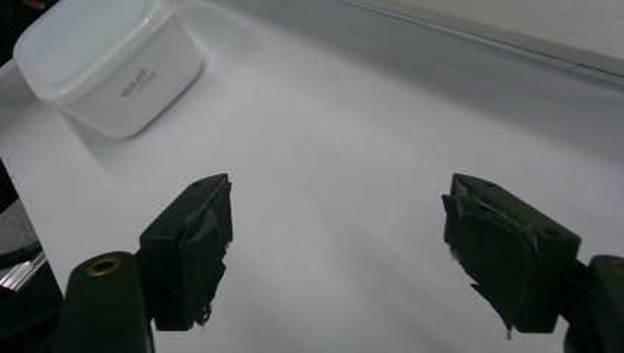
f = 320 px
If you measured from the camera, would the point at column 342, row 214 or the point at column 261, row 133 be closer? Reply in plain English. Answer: Pretty sure it's the point at column 342, row 214.
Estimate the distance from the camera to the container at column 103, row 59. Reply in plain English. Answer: 0.207m.
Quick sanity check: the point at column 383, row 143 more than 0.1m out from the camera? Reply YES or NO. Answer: YES
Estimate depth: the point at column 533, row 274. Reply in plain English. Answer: 0.066m or so.
